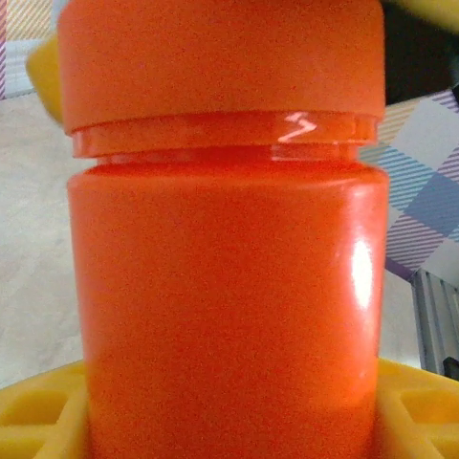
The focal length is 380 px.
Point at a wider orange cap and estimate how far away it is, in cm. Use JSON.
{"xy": [139, 59], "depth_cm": 4.9}
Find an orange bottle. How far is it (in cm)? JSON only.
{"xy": [229, 210], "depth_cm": 4.8}
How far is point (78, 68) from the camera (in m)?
0.053
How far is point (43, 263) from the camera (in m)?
0.372
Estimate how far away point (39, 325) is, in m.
0.322
